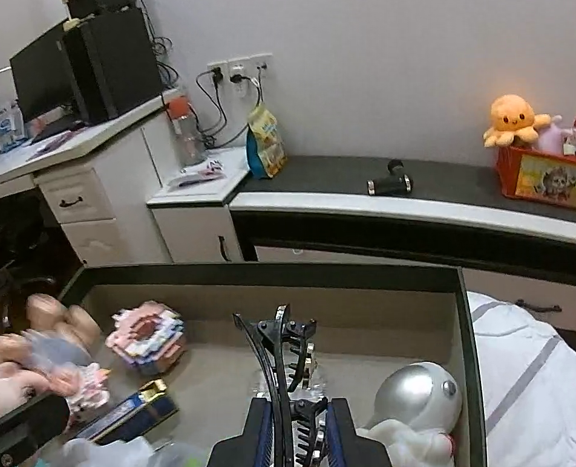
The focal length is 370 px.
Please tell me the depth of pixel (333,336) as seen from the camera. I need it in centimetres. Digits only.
23.5

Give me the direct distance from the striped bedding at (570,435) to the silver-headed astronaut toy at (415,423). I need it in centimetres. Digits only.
11.4

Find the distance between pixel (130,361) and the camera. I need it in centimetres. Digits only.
22.2

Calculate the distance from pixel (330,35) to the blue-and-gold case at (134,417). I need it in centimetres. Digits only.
118.6

